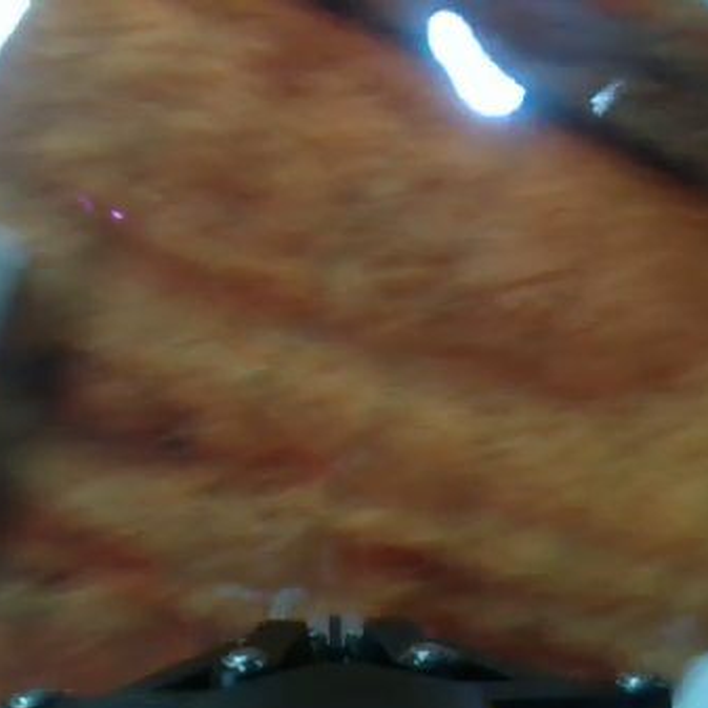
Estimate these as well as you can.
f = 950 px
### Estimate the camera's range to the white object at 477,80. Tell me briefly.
Approximately 340 mm.

